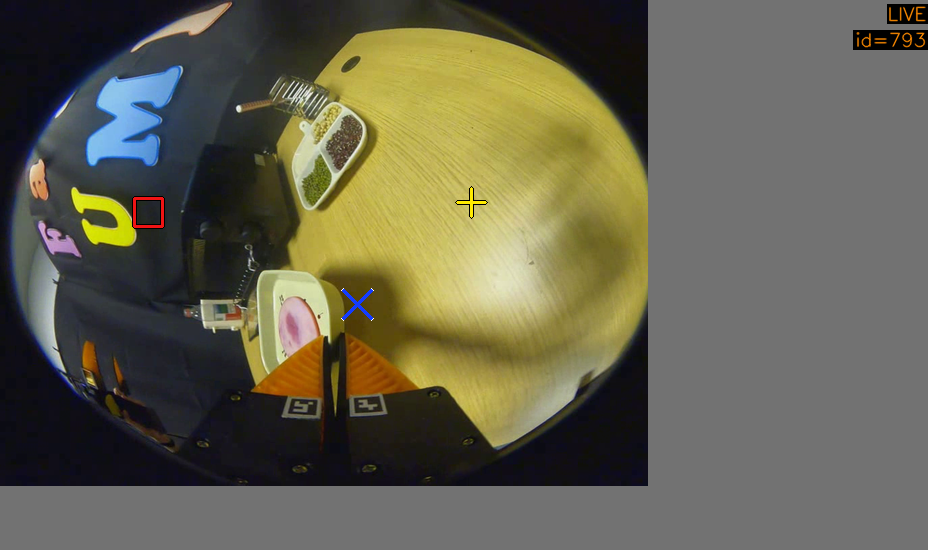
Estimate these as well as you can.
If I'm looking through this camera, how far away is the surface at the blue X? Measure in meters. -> 0.221 m
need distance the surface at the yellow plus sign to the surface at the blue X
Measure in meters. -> 0.160 m
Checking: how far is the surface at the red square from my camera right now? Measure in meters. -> 0.577 m
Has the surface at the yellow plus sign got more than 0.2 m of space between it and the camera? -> Nope
